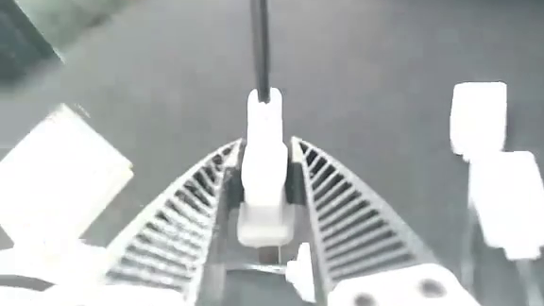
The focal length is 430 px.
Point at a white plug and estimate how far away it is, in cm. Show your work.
Location: (506, 192)
Edge pixels: (494, 153), (527, 258)
Size in pixels = √((527 − 494)² + (258 − 153)²) = 110 px
Actual size ≈ 5.6 cm
Distance = focal length × actual size ÷ size in pixels = 430 × 5.6 ÷ 110 = 21.9 cm
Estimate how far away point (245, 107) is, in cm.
39.5
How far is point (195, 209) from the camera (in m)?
0.099
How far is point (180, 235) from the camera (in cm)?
9.1
